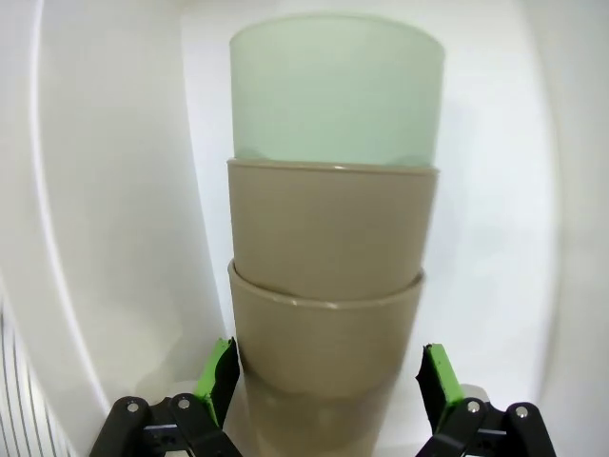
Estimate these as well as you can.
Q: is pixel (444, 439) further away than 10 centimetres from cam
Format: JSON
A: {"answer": false}
